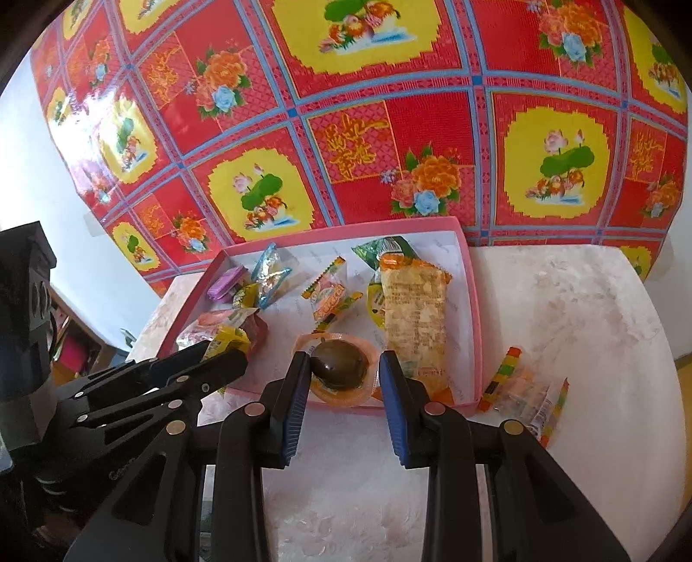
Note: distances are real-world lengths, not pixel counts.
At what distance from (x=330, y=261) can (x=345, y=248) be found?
0.02 meters

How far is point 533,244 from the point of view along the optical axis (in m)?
0.22

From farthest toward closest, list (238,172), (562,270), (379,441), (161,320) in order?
(161,320) → (238,172) → (562,270) → (379,441)

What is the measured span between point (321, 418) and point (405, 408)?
0.11 meters

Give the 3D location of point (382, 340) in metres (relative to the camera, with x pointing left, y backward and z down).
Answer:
(-0.027, -0.196, 0.038)

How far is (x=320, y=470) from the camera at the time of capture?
0.14 m

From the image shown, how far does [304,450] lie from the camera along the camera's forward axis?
15.4 cm

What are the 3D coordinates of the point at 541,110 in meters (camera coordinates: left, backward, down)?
(-0.150, -0.127, -0.138)

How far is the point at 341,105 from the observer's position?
172 millimetres

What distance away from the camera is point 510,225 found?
21.7 cm

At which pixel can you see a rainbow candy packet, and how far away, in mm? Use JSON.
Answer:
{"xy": [523, 384], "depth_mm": 124}

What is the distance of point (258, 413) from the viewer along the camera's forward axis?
0.244ft

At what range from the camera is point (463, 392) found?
0.492ft

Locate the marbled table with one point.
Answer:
(583, 328)

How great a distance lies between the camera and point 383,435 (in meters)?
0.15

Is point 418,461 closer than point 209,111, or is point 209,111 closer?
point 418,461

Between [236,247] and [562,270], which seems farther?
[236,247]

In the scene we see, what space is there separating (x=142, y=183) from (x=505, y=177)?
407 millimetres

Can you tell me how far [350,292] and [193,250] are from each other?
0.872ft

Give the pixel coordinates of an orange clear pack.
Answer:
(337, 368)
